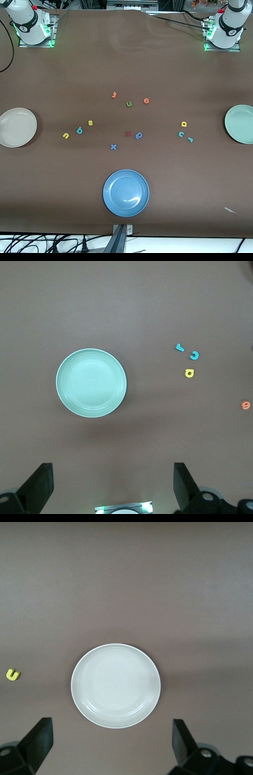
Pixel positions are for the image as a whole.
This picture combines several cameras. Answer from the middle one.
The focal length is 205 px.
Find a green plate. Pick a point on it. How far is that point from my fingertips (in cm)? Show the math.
Where the fingertips would meet: pixel (114, 467), depth ≈ 16.4 cm
Green plate: pixel (91, 382), depth ≈ 59.7 cm
Forward = object depth − fingertip depth = 59.7 − 16.4 = 43.3 cm
Right of the fingertips ≈ -9.4 cm
Down from the fingertips ≈ -8.4 cm
Distance = √(forward² + right² + down²) = √(43.3² + (-9.4)² + (-8.4)²) = 45.1 cm
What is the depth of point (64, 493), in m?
0.67
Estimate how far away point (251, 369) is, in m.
0.62
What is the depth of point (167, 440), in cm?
65.1
